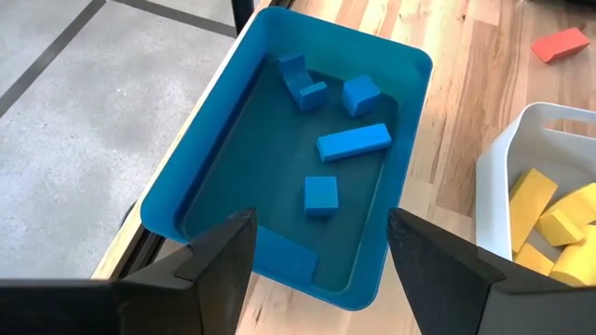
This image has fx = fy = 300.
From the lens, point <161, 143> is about 1.228m away.
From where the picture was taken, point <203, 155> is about 0.298m away.
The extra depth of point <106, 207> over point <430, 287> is 1.039m.
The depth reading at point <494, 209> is 0.265m.
